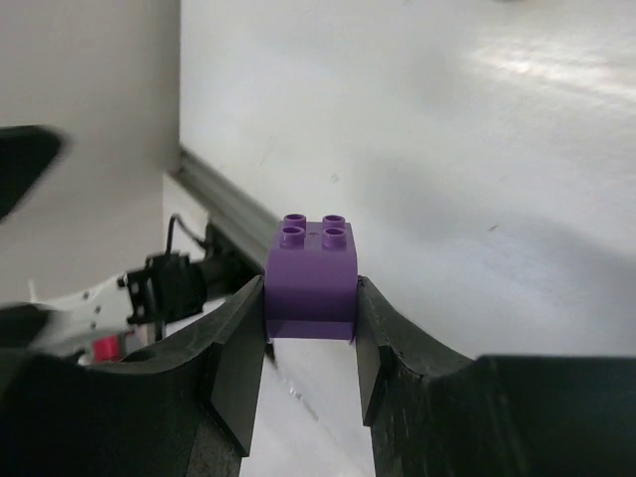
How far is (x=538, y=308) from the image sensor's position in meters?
0.254

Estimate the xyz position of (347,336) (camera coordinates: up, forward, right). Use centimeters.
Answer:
(-3.6, 13.9, 0.7)

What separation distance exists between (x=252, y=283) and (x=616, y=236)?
0.203m

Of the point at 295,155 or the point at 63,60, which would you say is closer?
the point at 295,155

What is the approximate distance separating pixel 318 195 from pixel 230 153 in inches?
7.68

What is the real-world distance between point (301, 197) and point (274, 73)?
0.140 m

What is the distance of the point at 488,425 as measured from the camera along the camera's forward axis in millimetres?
34

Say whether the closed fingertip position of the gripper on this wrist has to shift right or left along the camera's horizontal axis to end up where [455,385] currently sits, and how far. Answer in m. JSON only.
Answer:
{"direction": "right", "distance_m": 0.020}

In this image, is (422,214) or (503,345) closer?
(503,345)

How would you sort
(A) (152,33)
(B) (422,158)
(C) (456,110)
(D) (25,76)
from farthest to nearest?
(A) (152,33), (D) (25,76), (B) (422,158), (C) (456,110)

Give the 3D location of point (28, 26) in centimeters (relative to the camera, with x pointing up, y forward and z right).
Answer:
(28.4, 52.5, -40.6)

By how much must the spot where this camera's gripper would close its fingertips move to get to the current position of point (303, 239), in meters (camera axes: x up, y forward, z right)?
(0.017, 0.001, -0.003)

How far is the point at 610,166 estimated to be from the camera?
21.0cm

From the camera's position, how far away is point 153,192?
0.737 m

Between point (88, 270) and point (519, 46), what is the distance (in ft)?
2.539

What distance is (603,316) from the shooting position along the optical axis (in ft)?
0.739

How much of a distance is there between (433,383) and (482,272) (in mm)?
256

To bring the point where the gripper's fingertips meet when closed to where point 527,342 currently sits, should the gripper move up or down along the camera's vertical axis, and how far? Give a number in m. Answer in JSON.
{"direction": "down", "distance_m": 0.053}

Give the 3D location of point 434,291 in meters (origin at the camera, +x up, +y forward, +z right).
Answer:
(-0.045, 0.315, 0.087)

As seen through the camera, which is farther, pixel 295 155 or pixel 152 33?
pixel 152 33

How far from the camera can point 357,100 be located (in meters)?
0.343

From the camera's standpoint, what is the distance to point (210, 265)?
0.518 metres

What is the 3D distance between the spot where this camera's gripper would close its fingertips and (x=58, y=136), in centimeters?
13.2

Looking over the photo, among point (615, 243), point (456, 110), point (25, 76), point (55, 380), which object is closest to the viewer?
point (55, 380)

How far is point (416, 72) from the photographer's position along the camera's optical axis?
0.958 feet

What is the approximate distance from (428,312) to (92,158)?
606 millimetres

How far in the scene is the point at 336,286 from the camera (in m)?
0.133
